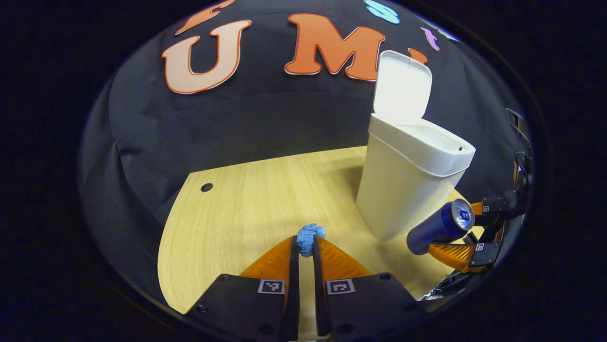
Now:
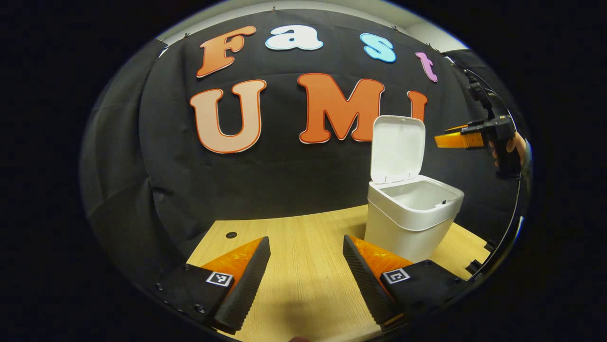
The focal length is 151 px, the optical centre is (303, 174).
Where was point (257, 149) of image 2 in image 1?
[233, 83]
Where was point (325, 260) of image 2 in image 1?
[311, 210]
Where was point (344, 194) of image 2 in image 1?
[333, 137]
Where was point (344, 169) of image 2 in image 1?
[333, 108]
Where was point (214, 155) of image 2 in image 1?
[183, 97]
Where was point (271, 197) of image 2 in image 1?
[250, 138]
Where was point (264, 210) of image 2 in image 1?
[242, 154]
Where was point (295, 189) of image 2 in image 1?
[277, 128]
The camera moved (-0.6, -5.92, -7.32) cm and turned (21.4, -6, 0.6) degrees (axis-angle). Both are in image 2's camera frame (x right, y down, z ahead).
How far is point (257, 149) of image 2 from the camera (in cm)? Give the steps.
Match in image 1: (233, 83)
Lens distortion: too large to triangulate
Depth ≈ 55.1 cm
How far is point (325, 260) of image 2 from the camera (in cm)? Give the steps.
Match in image 1: (311, 210)
Lens distortion: too large to triangulate
Depth ≈ 47.2 cm
